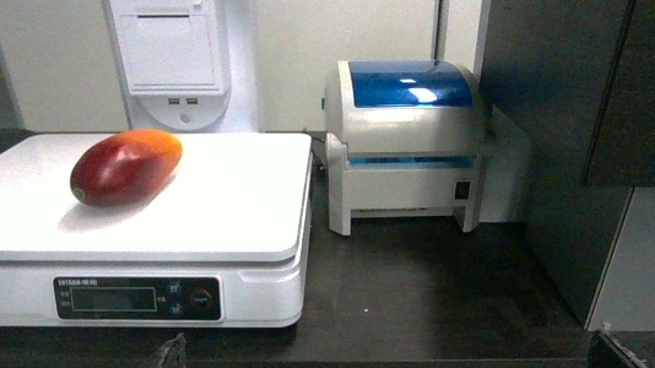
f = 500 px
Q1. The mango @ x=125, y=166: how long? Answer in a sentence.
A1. In the real world, the longest dimension of the mango @ x=125, y=166 is about 10.4 centimeters.

